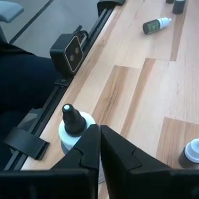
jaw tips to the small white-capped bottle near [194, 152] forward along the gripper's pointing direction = 3 cm
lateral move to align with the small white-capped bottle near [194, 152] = right: 9 cm
